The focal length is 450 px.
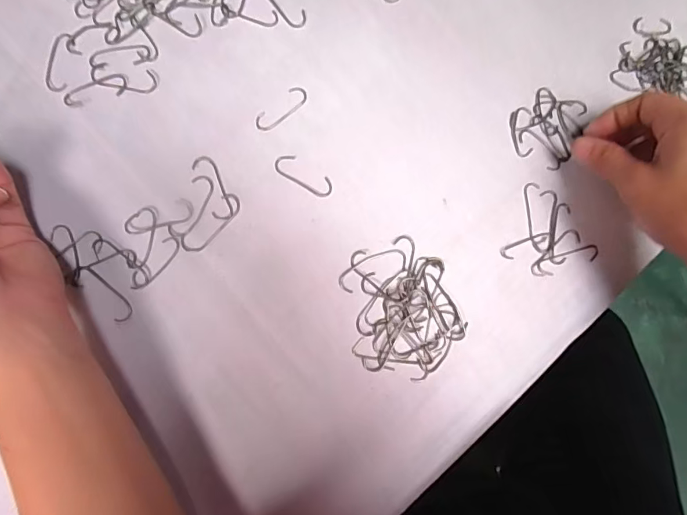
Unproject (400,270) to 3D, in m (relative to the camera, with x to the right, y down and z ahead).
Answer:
(0.039, 0.009, 0.309)

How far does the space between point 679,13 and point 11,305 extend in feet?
1.584

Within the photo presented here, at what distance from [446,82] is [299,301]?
18.8cm

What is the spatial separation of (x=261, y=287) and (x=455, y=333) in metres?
0.135

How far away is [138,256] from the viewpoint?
30.4 centimetres

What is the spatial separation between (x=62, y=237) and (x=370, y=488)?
0.863 feet

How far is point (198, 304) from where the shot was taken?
0.302 meters

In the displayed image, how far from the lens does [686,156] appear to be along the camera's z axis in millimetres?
231

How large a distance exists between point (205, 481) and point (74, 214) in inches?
7.79

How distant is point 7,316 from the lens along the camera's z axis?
0.235 meters

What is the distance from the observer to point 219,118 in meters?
0.315

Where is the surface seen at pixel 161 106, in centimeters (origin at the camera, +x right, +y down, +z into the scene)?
(-12.7, -10.5, 31.3)

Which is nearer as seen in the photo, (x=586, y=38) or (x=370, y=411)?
(x=370, y=411)

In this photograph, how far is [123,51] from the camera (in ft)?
1.035

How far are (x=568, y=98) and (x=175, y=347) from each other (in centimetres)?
32.5

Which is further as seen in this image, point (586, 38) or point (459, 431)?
point (586, 38)

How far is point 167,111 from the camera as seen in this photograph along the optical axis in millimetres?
313

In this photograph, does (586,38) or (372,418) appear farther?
(586,38)

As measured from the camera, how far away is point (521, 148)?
0.320 m

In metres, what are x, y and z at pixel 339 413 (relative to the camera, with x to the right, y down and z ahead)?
(-0.002, 0.103, 0.297)

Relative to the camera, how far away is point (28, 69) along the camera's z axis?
0.312 m
